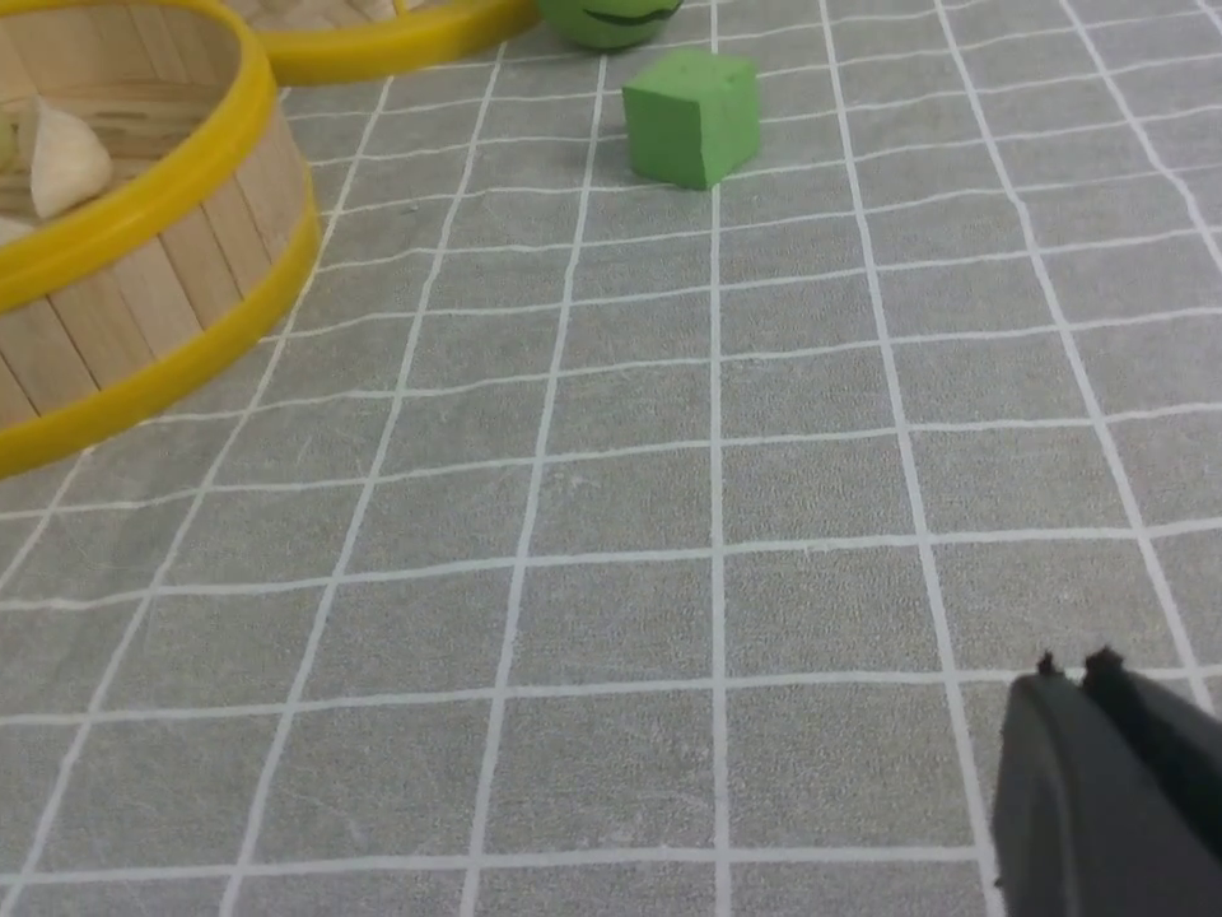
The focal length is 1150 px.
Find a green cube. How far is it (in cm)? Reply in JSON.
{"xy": [690, 97], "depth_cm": 40.7}
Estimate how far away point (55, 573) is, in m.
0.319
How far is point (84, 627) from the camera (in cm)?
30.2
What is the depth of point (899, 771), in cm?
23.5
